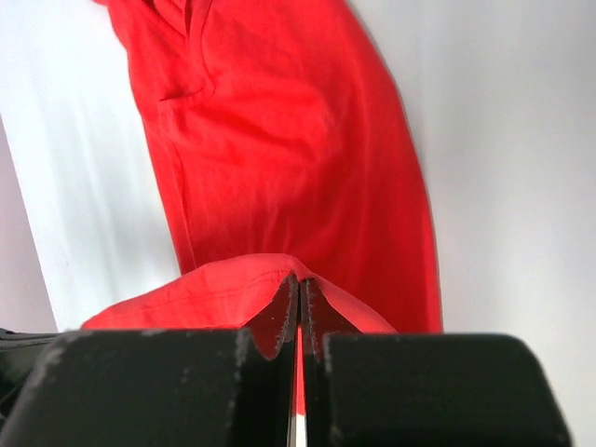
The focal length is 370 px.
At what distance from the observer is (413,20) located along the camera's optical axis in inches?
8.69

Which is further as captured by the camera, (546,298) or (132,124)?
(132,124)

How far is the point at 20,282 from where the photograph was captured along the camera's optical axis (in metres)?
0.640

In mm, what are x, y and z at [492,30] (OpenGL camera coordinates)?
(107, 105, -201)

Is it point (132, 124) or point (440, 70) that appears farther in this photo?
point (132, 124)

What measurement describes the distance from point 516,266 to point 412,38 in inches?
6.18

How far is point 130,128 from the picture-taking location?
1.244ft

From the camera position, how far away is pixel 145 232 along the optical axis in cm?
41.3

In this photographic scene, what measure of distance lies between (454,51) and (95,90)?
377mm

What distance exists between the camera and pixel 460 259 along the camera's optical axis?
0.781ft

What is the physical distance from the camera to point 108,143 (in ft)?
1.352

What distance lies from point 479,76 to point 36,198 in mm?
638

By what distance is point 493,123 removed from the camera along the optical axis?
21.1 cm

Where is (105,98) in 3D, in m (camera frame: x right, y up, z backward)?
(-0.217, 0.131, -0.393)

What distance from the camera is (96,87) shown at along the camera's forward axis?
0.397 m

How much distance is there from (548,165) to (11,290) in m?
0.804

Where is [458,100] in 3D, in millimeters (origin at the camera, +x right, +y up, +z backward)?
(95, 72, -218)

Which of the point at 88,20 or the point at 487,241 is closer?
the point at 487,241

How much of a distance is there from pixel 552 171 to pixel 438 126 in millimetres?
70

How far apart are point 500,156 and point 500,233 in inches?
1.86

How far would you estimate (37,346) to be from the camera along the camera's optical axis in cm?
30.3
